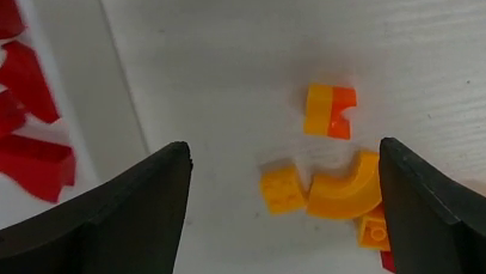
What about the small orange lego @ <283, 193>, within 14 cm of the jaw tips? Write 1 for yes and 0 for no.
1
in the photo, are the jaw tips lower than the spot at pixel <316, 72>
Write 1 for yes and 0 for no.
1
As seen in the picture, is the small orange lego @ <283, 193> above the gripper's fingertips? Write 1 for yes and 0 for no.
0
